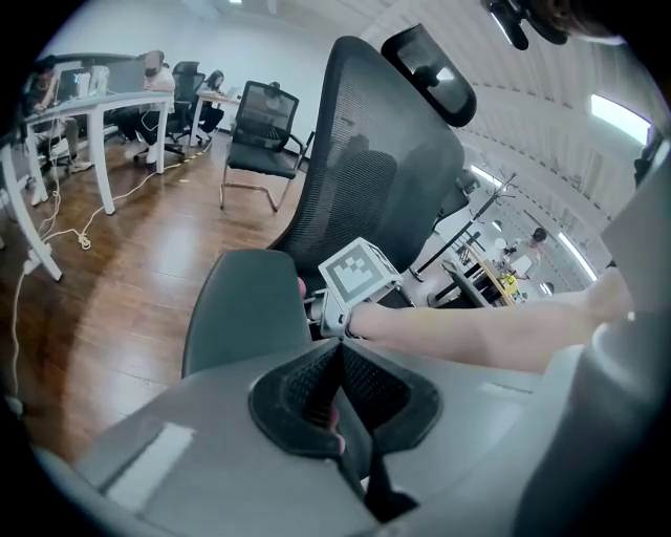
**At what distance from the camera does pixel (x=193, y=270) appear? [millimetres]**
668

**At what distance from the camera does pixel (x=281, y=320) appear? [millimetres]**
104

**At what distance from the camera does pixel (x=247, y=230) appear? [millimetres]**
1042

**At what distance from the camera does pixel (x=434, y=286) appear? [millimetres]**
2022

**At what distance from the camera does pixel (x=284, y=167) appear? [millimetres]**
1019

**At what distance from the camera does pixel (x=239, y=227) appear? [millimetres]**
1024

